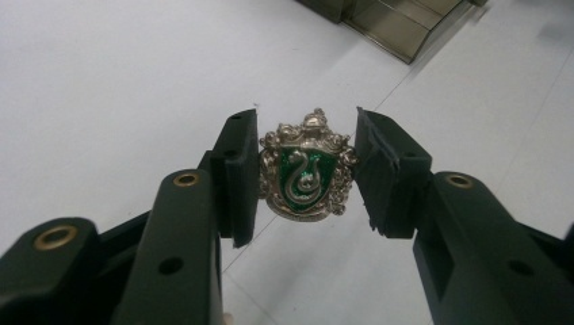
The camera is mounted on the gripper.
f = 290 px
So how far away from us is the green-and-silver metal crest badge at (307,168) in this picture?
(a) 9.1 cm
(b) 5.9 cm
a
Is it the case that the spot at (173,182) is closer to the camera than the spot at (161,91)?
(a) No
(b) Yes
b
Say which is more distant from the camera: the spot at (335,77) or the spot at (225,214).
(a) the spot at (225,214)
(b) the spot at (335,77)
b
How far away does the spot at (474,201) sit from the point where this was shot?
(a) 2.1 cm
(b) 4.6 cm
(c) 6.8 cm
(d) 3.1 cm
c
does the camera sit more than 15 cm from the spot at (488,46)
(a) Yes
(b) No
a
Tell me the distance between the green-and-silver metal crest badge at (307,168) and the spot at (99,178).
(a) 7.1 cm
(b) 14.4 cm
b
